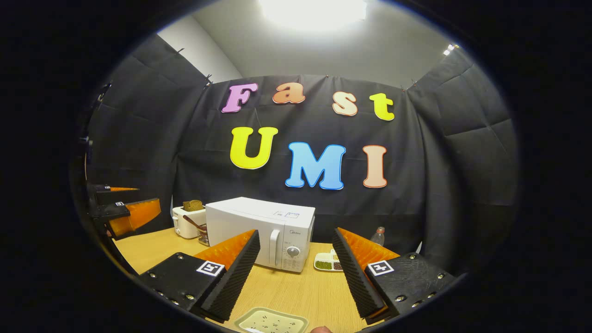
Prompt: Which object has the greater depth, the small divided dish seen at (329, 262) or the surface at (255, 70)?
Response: the surface at (255, 70)

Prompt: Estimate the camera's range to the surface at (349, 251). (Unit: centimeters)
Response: 9.6 cm

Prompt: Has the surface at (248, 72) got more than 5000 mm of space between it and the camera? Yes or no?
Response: no

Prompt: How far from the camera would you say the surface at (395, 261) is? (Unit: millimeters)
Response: 62 mm

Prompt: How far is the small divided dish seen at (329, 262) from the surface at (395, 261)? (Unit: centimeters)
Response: 58.5 cm

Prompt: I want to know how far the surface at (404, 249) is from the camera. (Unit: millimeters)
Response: 664 mm

